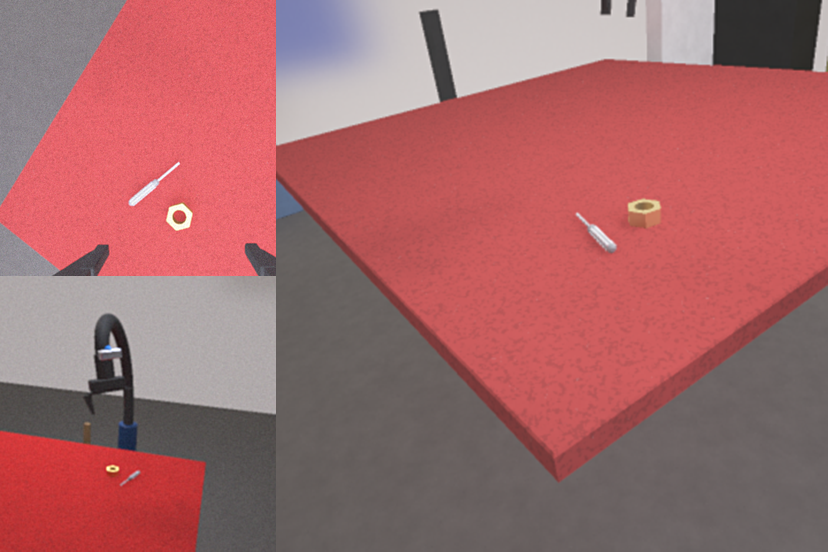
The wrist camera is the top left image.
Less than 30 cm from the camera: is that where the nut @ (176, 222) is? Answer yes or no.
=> No
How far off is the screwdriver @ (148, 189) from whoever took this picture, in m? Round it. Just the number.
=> 0.40
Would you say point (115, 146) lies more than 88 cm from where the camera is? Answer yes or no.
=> No
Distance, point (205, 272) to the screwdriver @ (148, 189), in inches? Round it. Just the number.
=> 7
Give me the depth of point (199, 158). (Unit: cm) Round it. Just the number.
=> 39
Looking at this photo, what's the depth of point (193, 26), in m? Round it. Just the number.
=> 0.42
